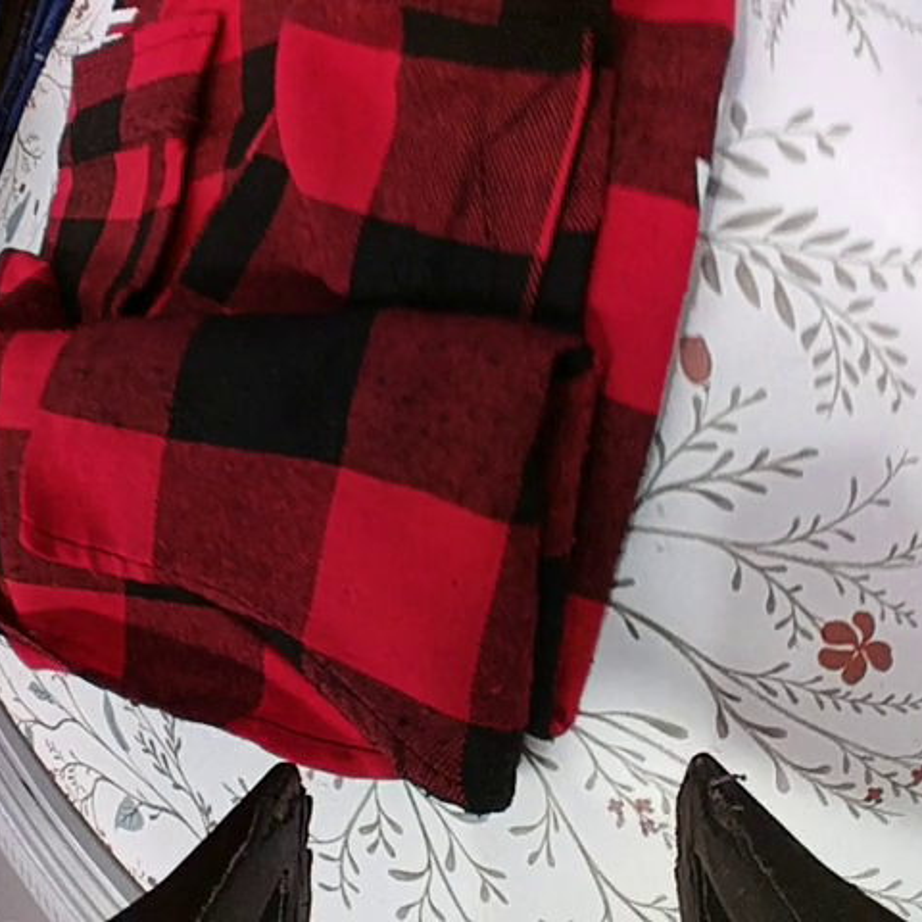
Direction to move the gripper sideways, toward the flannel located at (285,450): left.
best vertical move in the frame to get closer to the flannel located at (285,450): up
